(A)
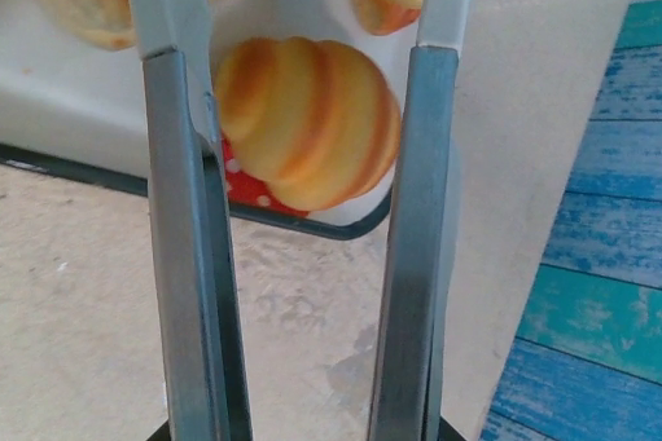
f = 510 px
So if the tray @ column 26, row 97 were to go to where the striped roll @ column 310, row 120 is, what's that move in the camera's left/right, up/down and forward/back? Right: 9.1 centimeters, then down: 0.1 centimeters, then forward: 2.7 centimeters
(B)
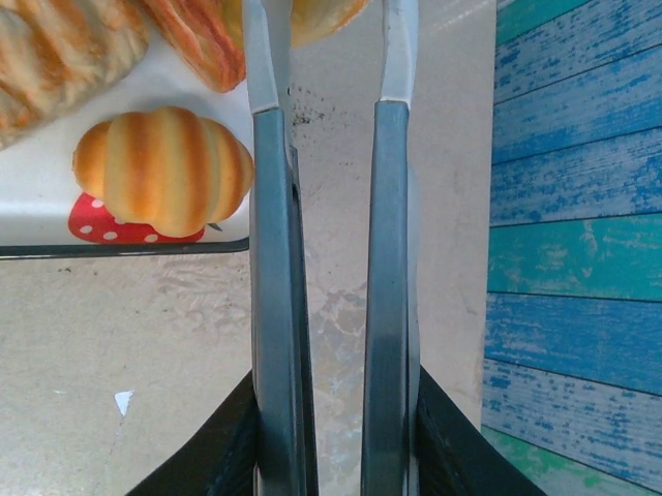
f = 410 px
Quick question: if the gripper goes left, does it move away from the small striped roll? No
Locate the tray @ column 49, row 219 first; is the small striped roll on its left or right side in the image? Right
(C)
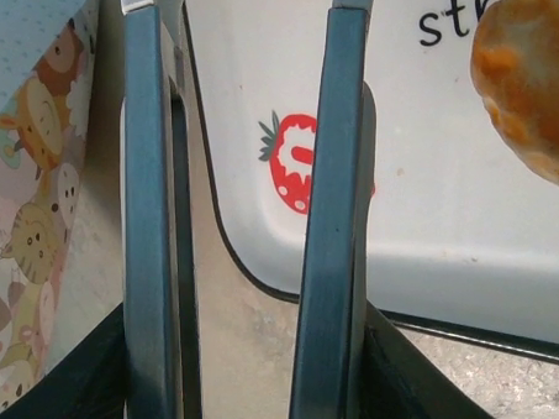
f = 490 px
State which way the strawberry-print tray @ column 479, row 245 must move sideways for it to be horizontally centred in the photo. Left
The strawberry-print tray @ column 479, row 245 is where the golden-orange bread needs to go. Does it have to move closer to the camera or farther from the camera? Farther
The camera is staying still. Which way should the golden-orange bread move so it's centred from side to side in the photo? Left
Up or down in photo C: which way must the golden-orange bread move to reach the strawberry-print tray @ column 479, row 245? Down
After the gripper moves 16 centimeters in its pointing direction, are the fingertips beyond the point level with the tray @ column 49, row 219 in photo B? Yes
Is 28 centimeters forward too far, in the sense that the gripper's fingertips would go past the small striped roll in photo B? Yes
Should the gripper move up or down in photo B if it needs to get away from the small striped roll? Down
